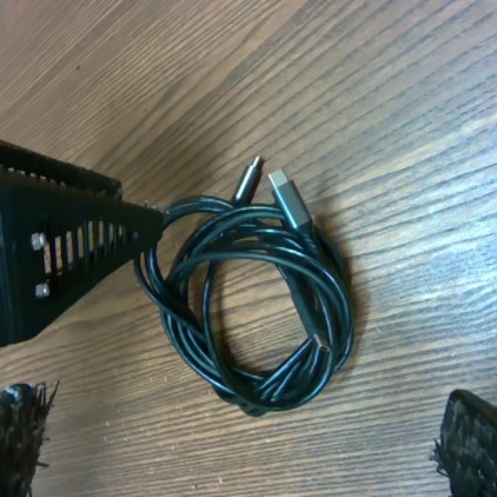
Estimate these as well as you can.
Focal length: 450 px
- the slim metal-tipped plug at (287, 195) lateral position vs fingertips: Right 2 cm.
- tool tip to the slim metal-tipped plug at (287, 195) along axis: 14 cm.
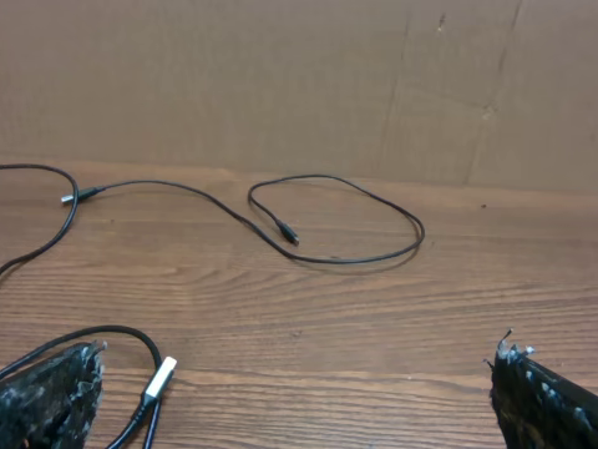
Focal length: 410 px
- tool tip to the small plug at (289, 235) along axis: 33 cm.
